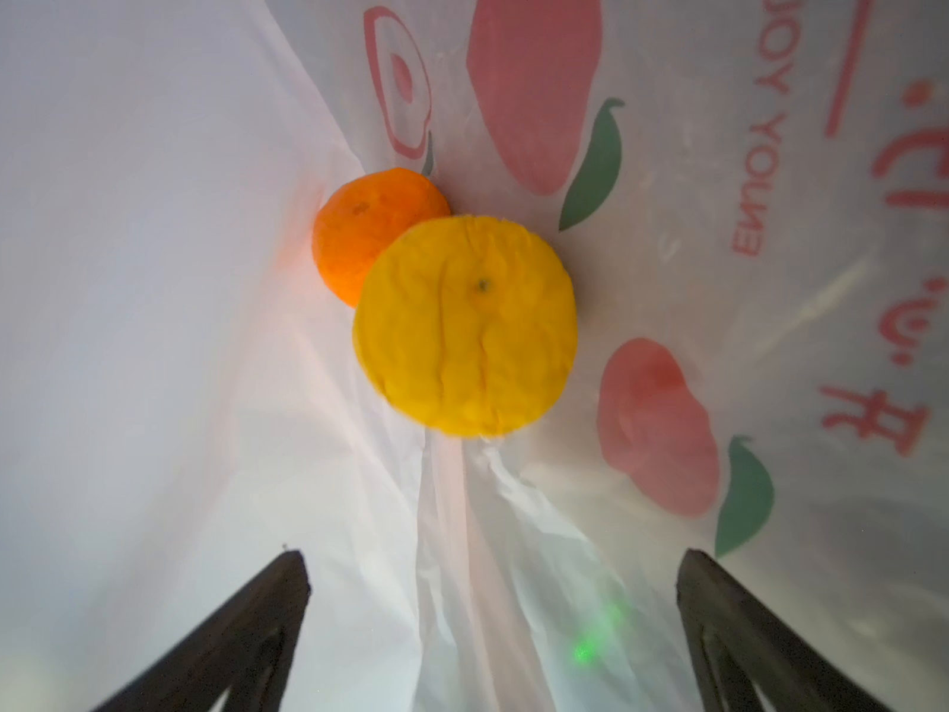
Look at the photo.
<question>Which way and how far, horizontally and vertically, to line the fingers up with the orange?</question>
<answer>4.5 centimetres to the left / 5.7 centimetres up</answer>
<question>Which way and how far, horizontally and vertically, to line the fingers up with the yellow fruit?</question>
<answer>0.6 centimetres to the left / 4.1 centimetres up</answer>
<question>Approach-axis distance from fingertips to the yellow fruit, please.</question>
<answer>about 4.1 centimetres</answer>
